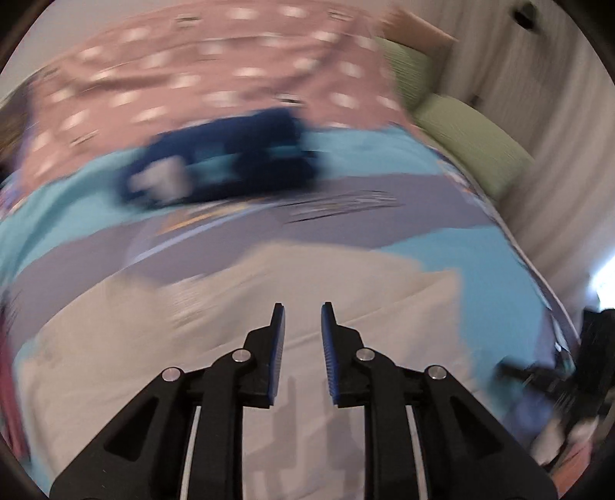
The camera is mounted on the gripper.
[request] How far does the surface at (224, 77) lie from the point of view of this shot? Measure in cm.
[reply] 53.1
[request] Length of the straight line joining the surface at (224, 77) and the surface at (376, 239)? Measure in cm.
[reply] 65.0
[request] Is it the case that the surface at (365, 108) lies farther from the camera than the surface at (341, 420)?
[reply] yes
